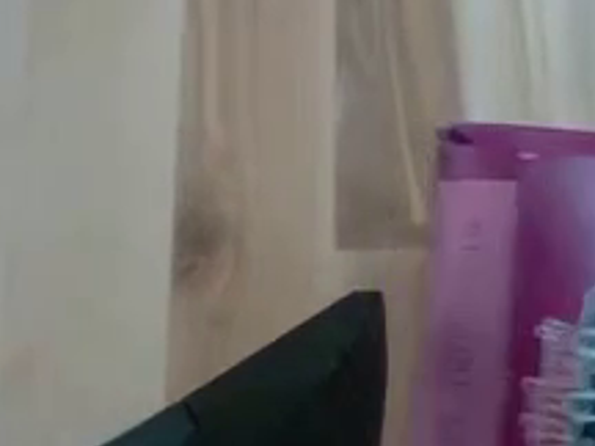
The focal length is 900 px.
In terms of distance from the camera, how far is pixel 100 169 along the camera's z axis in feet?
0.855

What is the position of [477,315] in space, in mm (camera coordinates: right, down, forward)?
(23, 12, 113)

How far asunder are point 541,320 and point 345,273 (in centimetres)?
13.4

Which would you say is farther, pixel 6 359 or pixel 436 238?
pixel 6 359

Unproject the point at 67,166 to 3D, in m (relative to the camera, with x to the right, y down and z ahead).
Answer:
(-0.060, -0.016, 0.262)

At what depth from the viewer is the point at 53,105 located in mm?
267

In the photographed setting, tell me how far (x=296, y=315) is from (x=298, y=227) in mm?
24

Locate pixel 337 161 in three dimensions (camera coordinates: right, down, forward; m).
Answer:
(0.012, -0.017, 0.248)

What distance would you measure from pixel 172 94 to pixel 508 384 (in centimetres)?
17.2

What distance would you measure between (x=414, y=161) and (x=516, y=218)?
0.131 m

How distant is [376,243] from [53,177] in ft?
0.295

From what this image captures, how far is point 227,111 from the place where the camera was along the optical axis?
257 millimetres

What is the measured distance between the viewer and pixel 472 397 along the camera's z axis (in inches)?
4.34

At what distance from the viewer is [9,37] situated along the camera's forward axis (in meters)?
0.273

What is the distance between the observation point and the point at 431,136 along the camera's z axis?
244mm

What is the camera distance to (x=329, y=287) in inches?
9.53

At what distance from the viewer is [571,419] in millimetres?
107

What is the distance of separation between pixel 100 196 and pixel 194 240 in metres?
0.029

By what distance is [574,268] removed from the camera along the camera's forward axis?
0.360 ft

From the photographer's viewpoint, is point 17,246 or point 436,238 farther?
point 17,246
